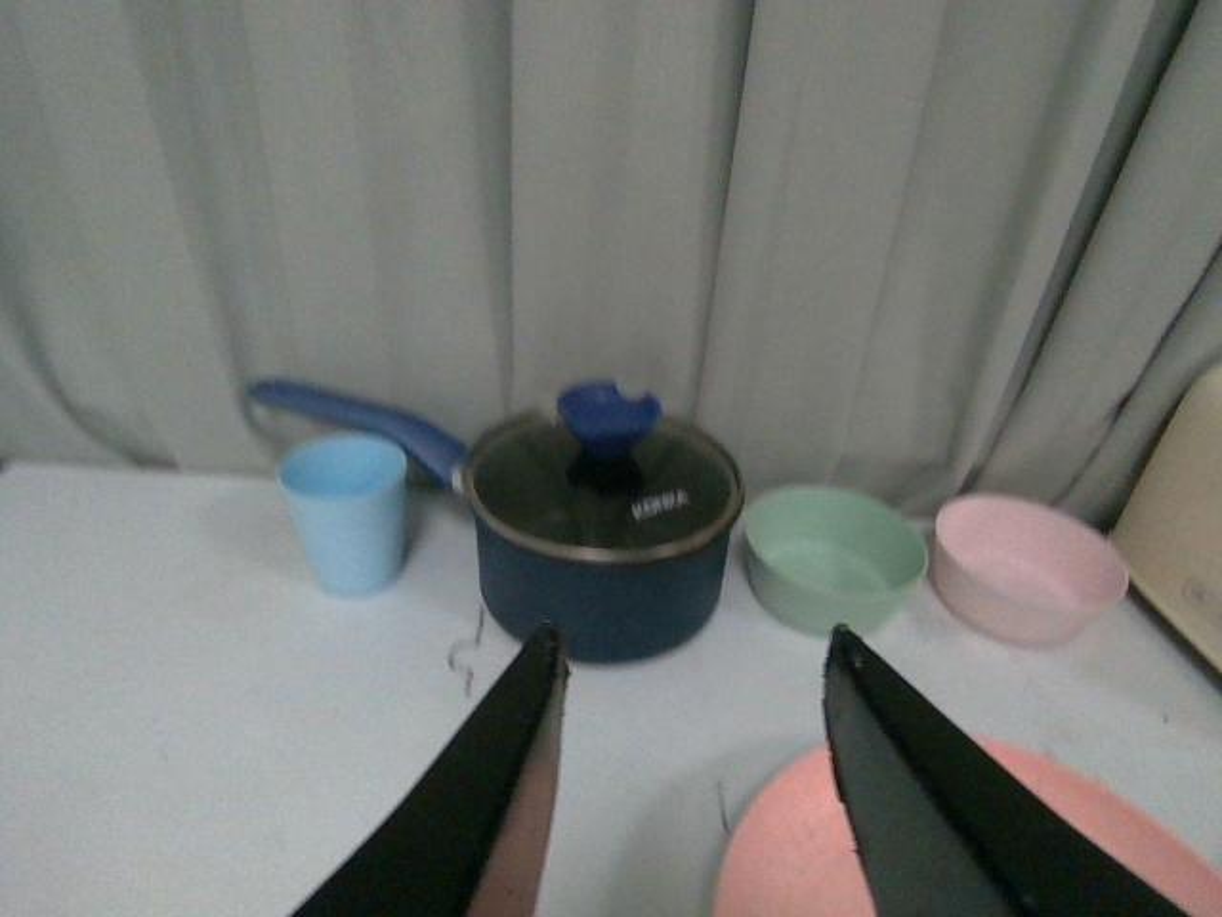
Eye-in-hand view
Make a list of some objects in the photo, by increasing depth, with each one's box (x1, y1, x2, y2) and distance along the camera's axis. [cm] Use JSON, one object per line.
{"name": "pink plate", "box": [714, 741, 1222, 917], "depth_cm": 33.5}
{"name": "dark blue pot", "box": [477, 520, 729, 663], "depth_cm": 42.0}
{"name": "gray curtain", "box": [0, 0, 1222, 523], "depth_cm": 46.7}
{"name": "light blue cup", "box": [279, 434, 407, 596], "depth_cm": 49.8}
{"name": "beige plastic object", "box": [1111, 365, 1222, 672], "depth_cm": 50.2}
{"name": "green bowl", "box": [745, 485, 928, 634], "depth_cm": 54.4}
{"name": "pink bowl", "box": [932, 495, 1128, 646], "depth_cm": 54.7}

